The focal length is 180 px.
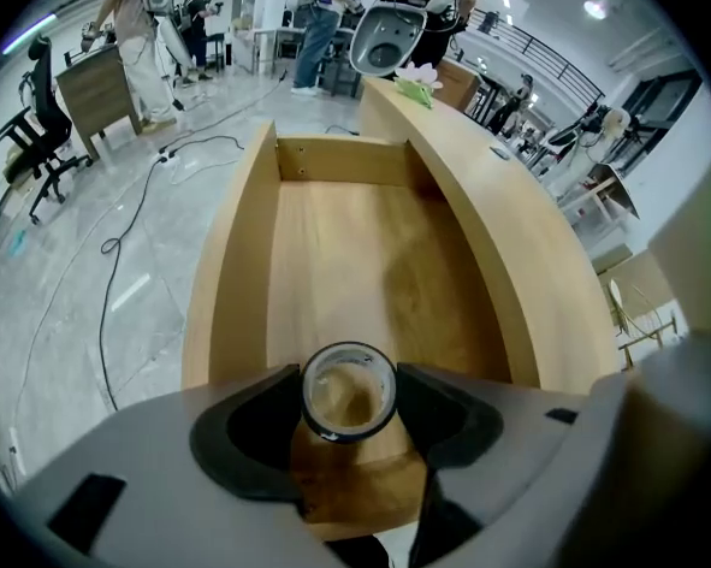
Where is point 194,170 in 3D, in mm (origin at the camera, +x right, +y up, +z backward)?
(-748, 527, -583)

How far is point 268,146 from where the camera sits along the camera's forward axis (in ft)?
0.50

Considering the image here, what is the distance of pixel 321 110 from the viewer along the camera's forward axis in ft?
3.85

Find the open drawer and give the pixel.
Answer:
[233, 272]

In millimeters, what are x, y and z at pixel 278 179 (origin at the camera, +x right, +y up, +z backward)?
(-99, 135, -205)

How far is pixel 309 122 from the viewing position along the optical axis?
1.00 m

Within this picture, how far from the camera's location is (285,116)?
0.98 m

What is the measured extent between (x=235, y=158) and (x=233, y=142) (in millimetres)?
194

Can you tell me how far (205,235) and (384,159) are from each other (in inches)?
24.02

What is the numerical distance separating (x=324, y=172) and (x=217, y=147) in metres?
1.02

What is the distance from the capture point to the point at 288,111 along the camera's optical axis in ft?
3.38

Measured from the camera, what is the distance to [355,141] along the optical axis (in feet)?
0.60

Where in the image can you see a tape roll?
(380, 365)

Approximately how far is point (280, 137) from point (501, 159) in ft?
1.13

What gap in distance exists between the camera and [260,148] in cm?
13.0

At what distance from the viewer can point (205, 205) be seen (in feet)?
1.74
